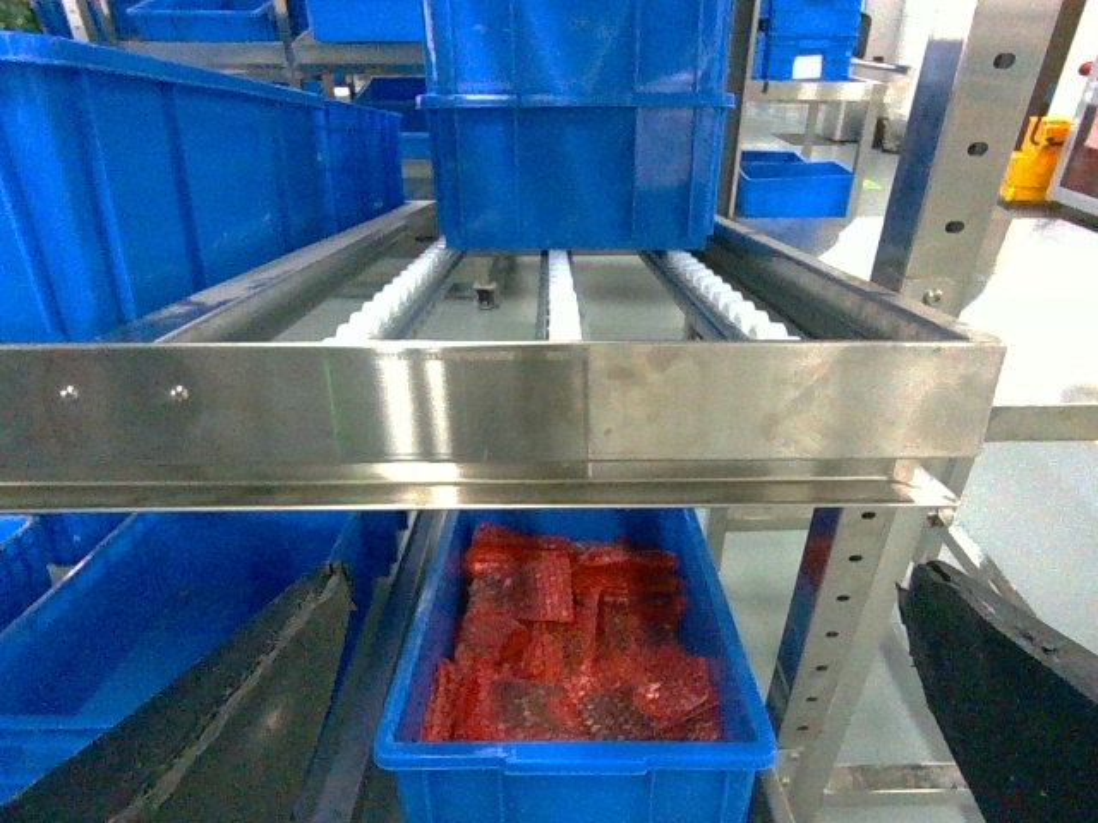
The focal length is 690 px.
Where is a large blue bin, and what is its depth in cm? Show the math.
Pixel: (532, 175)
Endpoints: (437, 173), (718, 171)
Span in the image = √((718 - 437)² + (173 - 171)²) = 281 px
Actual span ≈ 32.2 cm
Depth = focal length × actual span / span in the image = 690 × 32.2 / 281 = 79.1 cm
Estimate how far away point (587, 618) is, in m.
0.863
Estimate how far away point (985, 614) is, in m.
0.083
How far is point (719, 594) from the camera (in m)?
0.791
